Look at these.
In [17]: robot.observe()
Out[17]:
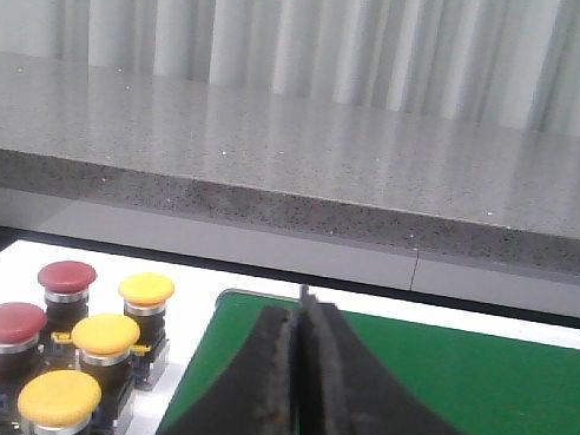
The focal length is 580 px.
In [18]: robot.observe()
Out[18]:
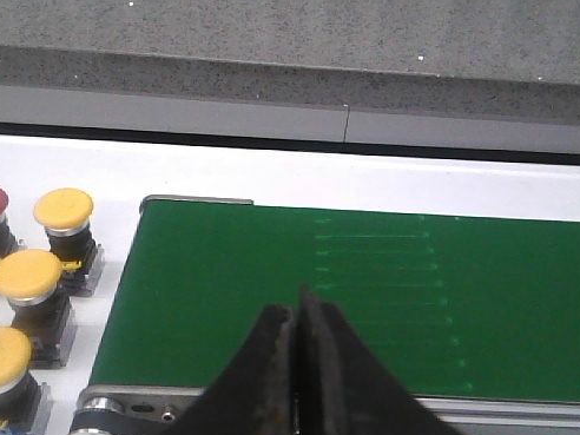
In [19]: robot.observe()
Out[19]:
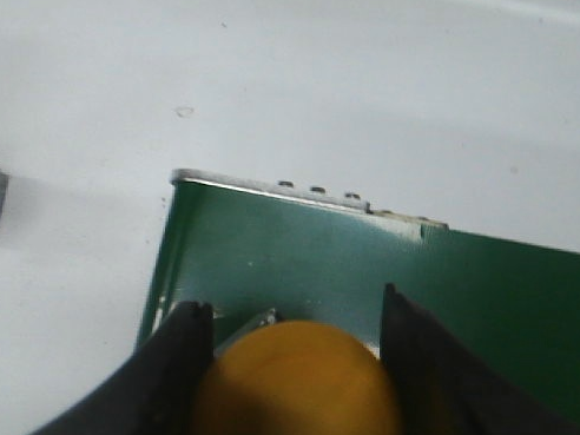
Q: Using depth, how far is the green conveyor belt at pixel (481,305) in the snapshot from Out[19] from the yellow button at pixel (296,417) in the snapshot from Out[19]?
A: Approximately 0.151 m.
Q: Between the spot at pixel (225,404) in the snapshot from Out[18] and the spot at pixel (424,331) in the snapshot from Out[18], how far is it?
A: Approximately 0.285 m.
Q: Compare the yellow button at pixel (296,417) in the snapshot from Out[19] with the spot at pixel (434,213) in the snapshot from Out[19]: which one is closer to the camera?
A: The yellow button at pixel (296,417) in the snapshot from Out[19].
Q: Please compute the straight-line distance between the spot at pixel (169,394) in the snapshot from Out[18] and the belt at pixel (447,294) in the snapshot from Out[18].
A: Approximately 0.179 m.
